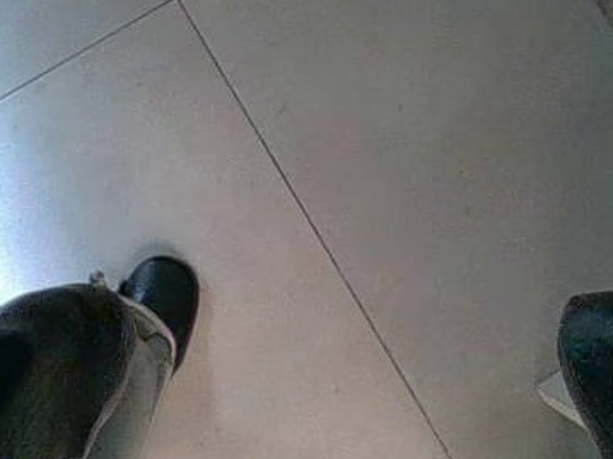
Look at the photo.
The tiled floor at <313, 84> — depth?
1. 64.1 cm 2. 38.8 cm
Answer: 1
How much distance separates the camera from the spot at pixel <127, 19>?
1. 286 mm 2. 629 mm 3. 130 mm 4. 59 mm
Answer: 2
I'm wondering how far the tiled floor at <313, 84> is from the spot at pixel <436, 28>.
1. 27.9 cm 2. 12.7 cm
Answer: 2
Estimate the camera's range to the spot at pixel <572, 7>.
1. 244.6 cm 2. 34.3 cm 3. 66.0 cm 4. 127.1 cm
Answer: 3
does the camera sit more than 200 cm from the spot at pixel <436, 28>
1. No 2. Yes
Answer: 1
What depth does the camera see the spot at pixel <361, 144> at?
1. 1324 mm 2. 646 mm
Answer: 2
